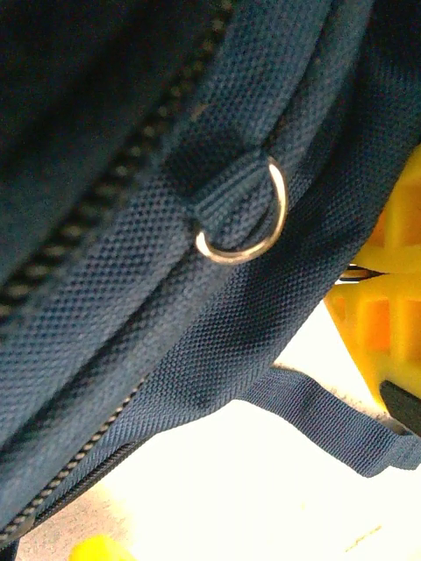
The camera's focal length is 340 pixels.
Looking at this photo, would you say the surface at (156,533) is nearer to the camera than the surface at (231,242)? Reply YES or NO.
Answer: NO
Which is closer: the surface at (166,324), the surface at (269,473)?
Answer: the surface at (166,324)
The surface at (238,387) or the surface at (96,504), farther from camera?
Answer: the surface at (96,504)
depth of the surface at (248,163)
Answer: 5.4 centimetres
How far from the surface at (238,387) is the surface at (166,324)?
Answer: 2.9 centimetres
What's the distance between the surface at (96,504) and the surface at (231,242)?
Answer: 17.0 centimetres
